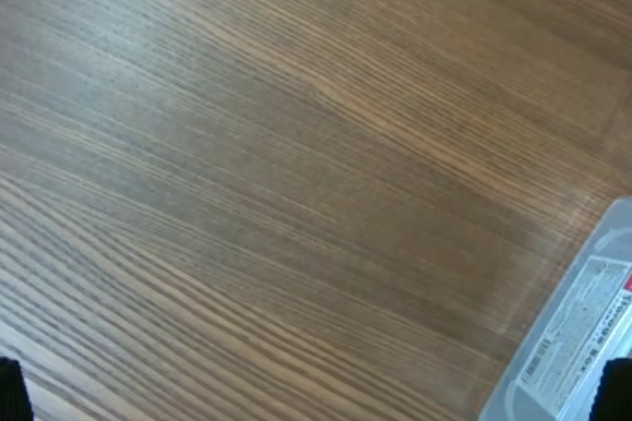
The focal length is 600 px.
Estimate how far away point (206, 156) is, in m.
0.340
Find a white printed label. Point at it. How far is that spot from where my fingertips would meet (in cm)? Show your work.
Where the fingertips would meet: at (310, 387), depth ~ 9.5 cm
White printed label: at (608, 281), depth ~ 29.0 cm
Forward = object depth - fingertip depth = 29.0 - 9.5 = 19.5 cm
Right of the fingertips ~ 14.3 cm
Down from the fingertips ~ 1.8 cm
Distance = sqrt(forward**2 + right**2 + down**2) = sqrt(19.5**2 + 14.3**2 + 1.8**2) = 24.2 cm
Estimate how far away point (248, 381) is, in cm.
34.2
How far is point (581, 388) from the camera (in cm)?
24.7
